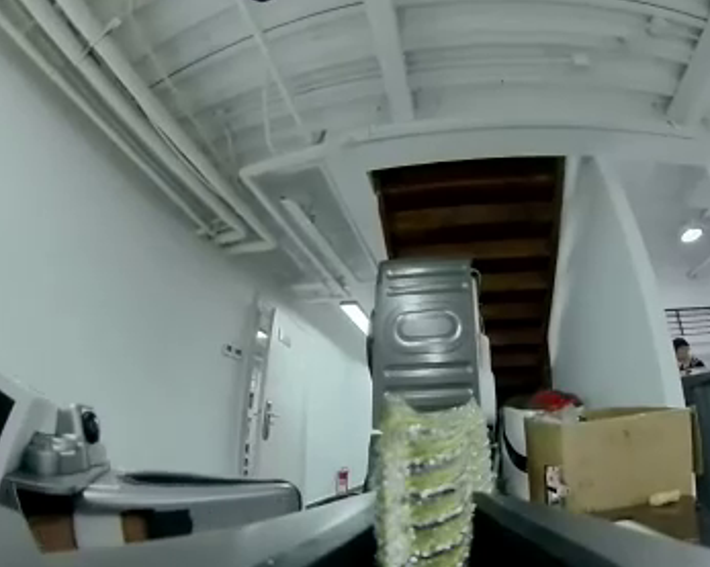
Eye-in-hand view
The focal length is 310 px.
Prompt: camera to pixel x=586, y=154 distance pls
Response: roughly 1.4 metres

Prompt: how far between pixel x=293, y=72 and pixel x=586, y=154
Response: roughly 1.7 metres

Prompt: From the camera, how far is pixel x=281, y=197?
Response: roughly 2.2 metres

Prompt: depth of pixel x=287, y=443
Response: roughly 2.8 metres

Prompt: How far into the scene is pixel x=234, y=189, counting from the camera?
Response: roughly 2.2 metres

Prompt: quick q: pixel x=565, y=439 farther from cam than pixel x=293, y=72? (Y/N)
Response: N

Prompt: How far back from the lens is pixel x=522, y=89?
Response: roughly 1.5 metres

